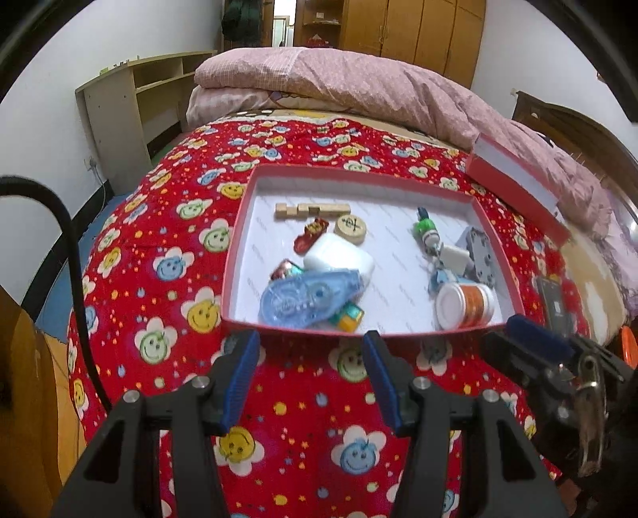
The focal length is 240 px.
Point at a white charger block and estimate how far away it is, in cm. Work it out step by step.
Location: (339, 259)
Opposite edges: (309, 248), (374, 267)
Apparent size = sqrt((374 - 309)**2 + (267 - 248)**2) = 68 px
True size ~ 5.6 cm
Depth = focal length * true size / apparent size = 240 * 5.6 / 68 = 19.8 cm
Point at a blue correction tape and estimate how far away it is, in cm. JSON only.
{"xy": [307, 297], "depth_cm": 17.6}
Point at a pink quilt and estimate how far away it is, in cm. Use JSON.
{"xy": [359, 83], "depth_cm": 54.6}
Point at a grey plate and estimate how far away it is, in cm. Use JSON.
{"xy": [481, 255], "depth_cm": 22.7}
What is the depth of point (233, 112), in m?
0.59
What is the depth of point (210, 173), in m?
0.29
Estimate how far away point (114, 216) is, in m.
0.26
